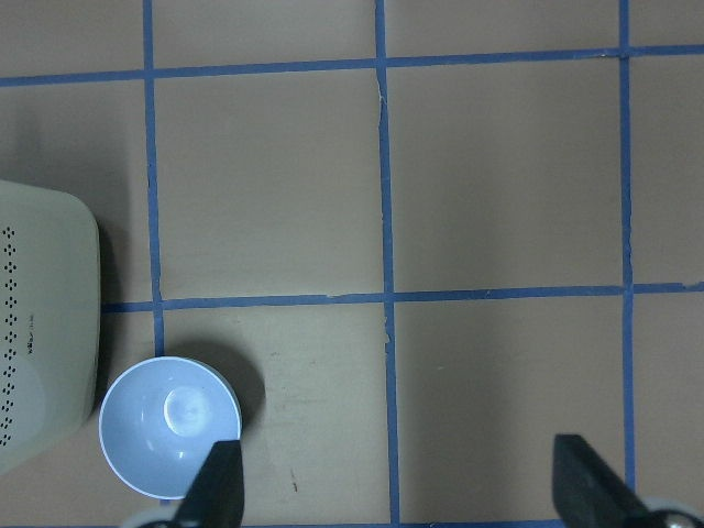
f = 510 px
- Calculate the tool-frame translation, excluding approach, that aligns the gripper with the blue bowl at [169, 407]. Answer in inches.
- Left 8.3 in, then down 5.3 in
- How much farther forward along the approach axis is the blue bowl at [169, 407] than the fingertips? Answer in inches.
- 14.3 in
